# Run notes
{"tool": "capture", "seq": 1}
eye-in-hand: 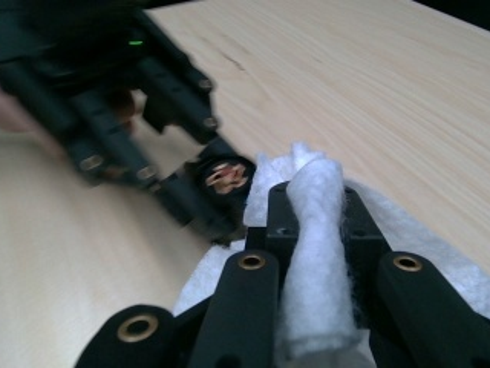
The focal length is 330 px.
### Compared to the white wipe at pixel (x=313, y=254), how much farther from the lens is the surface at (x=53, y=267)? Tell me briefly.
Something like 0.125 meters.

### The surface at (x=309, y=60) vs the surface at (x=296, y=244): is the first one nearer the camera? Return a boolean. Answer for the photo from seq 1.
false

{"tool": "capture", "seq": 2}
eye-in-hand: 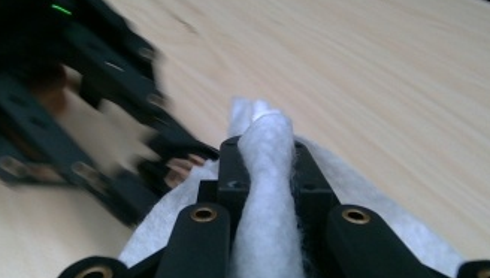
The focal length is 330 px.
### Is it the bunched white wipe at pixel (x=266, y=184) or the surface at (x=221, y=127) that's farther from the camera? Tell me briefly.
That would be the surface at (x=221, y=127).

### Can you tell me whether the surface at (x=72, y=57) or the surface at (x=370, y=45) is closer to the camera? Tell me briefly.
the surface at (x=72, y=57)

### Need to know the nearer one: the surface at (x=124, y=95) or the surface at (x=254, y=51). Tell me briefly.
the surface at (x=124, y=95)

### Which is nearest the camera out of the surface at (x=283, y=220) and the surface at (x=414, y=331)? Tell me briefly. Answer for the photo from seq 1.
Looks like the surface at (x=414, y=331).

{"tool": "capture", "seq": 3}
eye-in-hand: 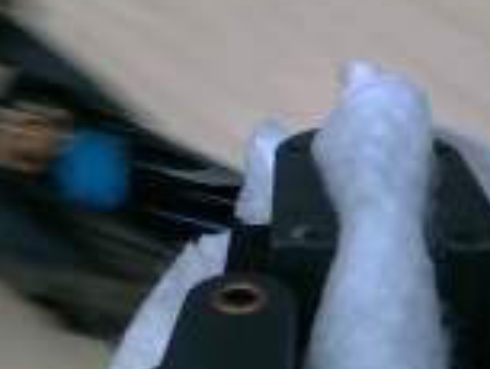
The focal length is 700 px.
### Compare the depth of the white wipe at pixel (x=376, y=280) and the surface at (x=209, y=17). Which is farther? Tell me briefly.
The surface at (x=209, y=17) is farther.

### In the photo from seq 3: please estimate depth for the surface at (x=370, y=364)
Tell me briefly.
Looks like 0.071 meters.

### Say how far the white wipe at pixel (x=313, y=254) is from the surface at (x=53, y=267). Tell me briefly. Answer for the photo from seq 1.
Around 0.178 meters, point to point.

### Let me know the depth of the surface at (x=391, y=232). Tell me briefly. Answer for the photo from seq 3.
The depth is 0.081 meters.

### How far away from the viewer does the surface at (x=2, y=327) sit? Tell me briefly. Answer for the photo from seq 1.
Estimated at 0.176 meters.

